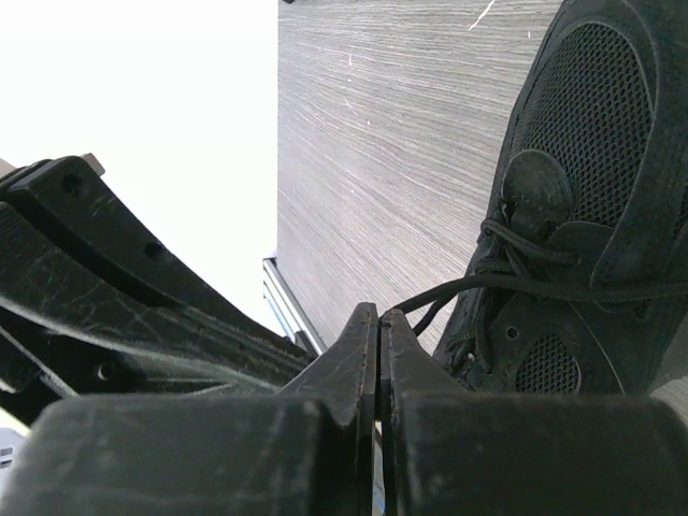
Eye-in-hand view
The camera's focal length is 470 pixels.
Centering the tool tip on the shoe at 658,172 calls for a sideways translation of 0.08 m to the right.
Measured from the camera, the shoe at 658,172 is 0.12 m away.
